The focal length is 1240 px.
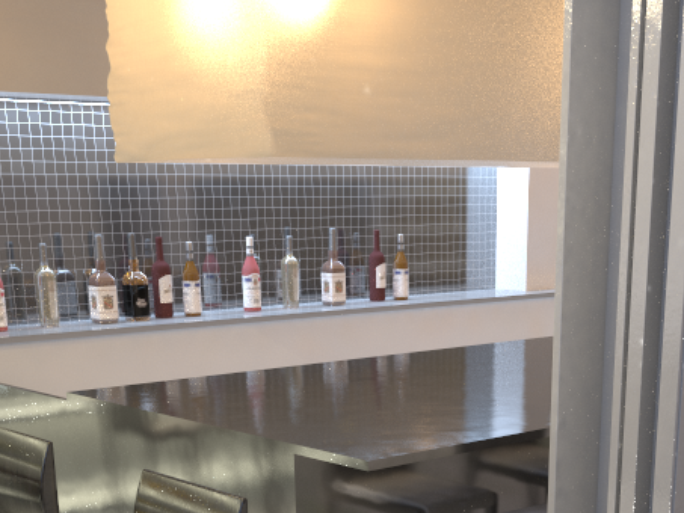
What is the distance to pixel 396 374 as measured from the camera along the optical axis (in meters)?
2.41

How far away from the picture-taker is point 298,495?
68.4 inches

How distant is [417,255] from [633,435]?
2.50 meters

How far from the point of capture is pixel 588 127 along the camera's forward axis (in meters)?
1.28

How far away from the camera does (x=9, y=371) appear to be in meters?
2.68

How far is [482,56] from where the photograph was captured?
2.20 m

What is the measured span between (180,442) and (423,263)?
5.99ft

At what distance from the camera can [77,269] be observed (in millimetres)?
3012

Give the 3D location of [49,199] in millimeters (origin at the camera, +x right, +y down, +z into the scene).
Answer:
(-650, -107, 2971)

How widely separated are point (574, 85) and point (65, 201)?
1.93 metres

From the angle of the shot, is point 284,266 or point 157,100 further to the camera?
point 284,266

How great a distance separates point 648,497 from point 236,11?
106 cm

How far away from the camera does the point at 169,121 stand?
2.12 metres

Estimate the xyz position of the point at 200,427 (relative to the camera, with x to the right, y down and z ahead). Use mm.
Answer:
(-217, 256, 1911)

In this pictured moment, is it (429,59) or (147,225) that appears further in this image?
(147,225)

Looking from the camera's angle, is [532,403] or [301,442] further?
[532,403]

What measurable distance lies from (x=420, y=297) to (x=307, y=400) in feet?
4.90

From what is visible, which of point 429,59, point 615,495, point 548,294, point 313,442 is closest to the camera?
point 615,495

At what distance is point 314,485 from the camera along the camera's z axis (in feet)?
5.76

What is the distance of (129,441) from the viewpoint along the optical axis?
2082 mm

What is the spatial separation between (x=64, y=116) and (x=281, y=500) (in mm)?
1480

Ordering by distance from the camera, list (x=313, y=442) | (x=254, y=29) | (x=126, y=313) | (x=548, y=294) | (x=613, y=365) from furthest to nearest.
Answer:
(x=548, y=294) → (x=126, y=313) → (x=254, y=29) → (x=313, y=442) → (x=613, y=365)

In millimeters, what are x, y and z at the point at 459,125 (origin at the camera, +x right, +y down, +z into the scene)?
(194, -199, 2173)
